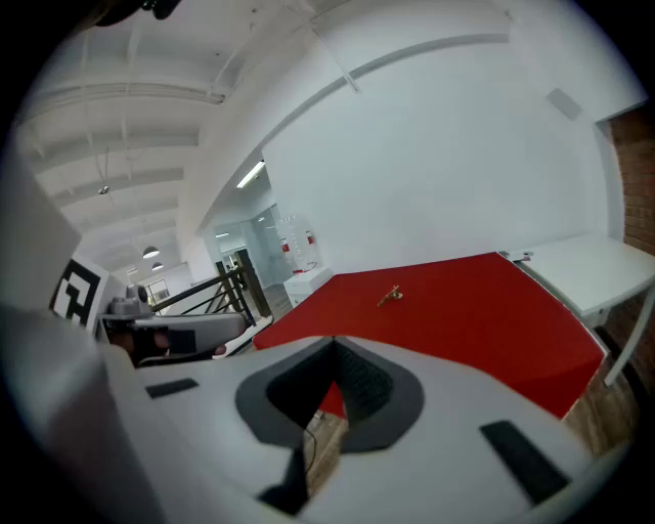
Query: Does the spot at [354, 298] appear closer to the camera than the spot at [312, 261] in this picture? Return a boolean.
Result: True
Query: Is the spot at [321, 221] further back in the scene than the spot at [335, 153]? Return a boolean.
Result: True
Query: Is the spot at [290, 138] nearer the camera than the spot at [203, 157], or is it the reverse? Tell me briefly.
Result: The spot at [290, 138] sits closer.
